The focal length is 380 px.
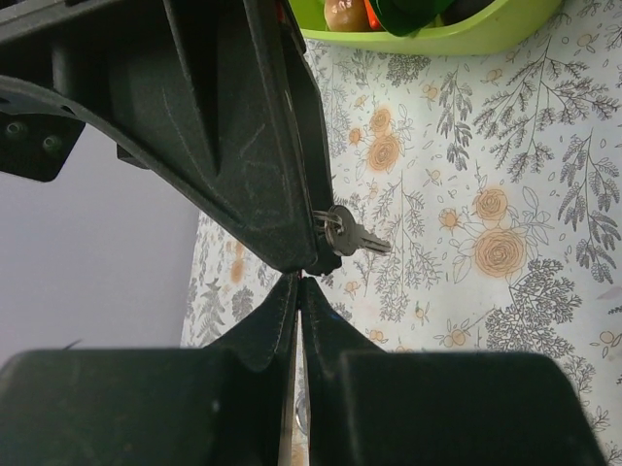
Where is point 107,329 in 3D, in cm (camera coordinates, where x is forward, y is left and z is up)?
(67.8, 35.1, -16.7)

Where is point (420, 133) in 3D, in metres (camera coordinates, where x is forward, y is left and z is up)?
(0.388, -0.119, 0.105)

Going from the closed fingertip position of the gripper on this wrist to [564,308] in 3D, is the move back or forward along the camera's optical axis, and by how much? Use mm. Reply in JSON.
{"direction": "forward", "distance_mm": 114}

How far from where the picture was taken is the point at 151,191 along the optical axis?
74.4 cm

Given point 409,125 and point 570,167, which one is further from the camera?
point 409,125

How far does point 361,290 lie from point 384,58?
27.4cm

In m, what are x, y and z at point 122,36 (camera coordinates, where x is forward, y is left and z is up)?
(0.112, 0.053, 0.059)

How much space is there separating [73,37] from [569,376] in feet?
1.06

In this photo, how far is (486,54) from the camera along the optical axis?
0.35m

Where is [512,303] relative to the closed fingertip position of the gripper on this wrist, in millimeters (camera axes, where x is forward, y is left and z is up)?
(141, -162, -33)

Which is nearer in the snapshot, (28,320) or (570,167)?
(570,167)

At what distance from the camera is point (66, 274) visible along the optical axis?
0.65m

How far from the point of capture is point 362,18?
16.41 inches

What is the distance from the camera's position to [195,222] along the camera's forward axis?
79.6cm

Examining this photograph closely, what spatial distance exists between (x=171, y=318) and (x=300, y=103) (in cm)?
68.3

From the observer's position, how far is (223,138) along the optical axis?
0.11m

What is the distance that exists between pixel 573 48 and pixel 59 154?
361 millimetres

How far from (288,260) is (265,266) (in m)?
0.46

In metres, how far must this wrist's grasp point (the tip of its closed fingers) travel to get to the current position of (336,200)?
0.33

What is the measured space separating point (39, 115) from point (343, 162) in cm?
34.4

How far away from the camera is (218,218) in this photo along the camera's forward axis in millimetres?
106

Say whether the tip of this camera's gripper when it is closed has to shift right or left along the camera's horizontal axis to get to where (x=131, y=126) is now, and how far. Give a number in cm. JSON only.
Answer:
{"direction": "left", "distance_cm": 5.1}

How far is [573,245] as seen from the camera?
26.7 centimetres

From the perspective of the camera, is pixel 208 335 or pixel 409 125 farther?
pixel 208 335

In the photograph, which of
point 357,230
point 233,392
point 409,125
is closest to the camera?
point 233,392

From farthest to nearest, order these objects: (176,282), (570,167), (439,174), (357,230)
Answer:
(176,282) → (439,174) → (570,167) → (357,230)

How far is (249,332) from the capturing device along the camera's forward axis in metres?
0.09
